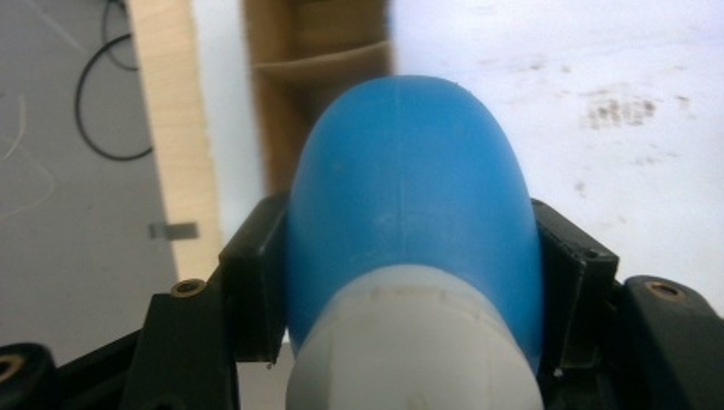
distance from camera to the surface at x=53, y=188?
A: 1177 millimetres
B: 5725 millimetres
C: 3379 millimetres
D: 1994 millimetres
A
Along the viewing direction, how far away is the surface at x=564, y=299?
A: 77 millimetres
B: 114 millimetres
A
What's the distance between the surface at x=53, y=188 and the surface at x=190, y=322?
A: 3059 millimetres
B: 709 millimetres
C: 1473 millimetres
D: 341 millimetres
C
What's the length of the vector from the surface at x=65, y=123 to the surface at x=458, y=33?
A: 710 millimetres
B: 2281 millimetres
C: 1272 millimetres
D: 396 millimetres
C
